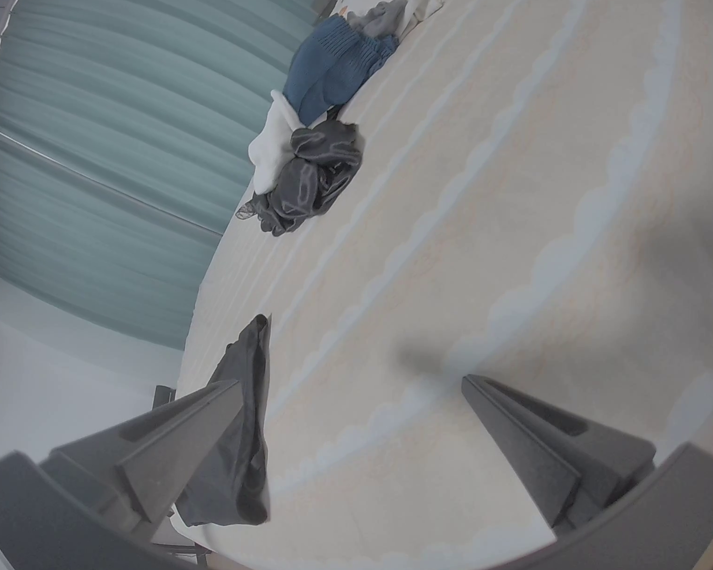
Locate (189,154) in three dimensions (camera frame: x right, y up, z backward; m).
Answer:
(-1.069, 0.820, -1.208)

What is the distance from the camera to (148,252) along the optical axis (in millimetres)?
1515

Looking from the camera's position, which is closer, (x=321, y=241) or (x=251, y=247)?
(x=321, y=241)

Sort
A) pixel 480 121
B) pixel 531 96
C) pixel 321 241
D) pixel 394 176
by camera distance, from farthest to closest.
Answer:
pixel 321 241, pixel 394 176, pixel 480 121, pixel 531 96

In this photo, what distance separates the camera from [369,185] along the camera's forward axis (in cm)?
21.4

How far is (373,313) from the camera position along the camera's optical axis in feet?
0.528

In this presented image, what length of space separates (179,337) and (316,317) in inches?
108.36

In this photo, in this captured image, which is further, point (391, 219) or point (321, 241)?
point (321, 241)

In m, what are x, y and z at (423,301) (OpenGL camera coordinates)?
(0.037, -0.010, -0.133)

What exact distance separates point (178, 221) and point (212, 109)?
0.834 m

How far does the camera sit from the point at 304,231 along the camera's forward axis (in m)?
0.297

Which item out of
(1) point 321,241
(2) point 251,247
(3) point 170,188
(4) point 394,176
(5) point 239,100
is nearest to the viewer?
(4) point 394,176

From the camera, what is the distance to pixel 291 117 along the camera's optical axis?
301mm

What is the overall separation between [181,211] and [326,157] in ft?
5.696

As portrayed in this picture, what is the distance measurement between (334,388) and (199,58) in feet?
5.737

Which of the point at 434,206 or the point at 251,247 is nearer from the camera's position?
the point at 434,206

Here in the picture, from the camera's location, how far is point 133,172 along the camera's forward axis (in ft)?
3.675

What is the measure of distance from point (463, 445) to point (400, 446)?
35 millimetres

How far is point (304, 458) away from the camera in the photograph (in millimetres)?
164

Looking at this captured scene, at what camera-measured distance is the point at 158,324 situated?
1.977m

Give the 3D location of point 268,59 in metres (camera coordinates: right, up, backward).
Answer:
(-0.502, 1.303, -0.996)

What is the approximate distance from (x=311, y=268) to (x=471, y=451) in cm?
20.9

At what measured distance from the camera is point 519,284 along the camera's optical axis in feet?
0.309
